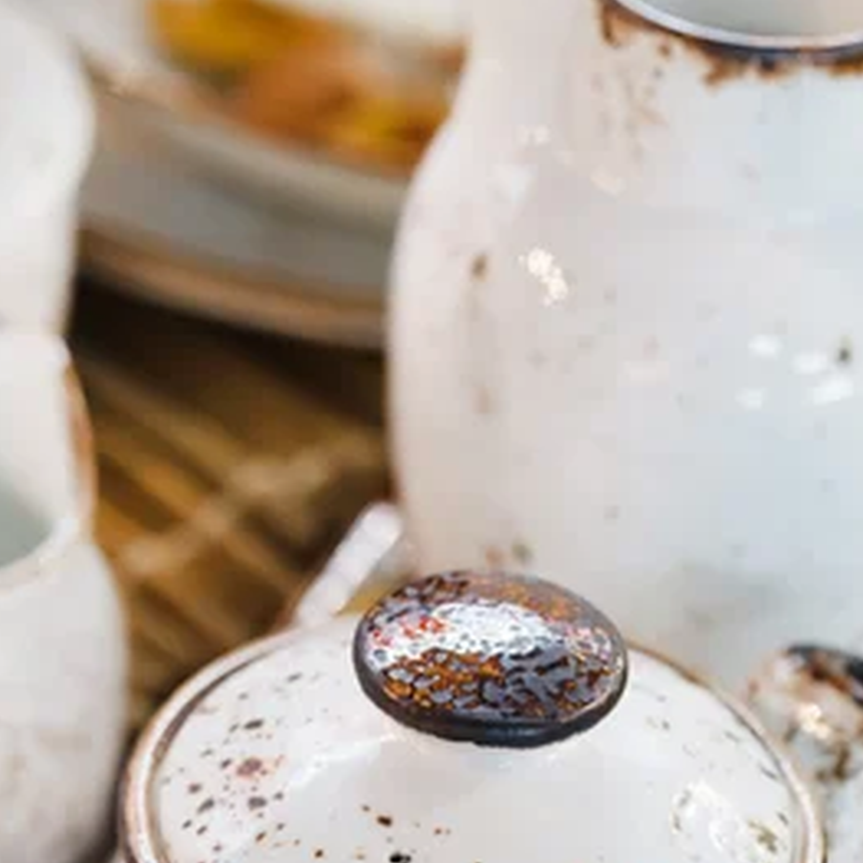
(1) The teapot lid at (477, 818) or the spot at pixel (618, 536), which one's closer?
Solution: The teapot lid at (477, 818).
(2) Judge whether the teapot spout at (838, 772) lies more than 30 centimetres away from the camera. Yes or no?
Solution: Yes.
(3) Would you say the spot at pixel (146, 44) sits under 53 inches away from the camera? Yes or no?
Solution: Yes.
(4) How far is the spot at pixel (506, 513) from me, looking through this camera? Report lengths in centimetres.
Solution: Approximately 63.3 centimetres.
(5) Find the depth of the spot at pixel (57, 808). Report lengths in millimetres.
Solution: Approximately 631 millimetres.
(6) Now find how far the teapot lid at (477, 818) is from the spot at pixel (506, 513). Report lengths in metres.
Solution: Approximately 0.152 metres.
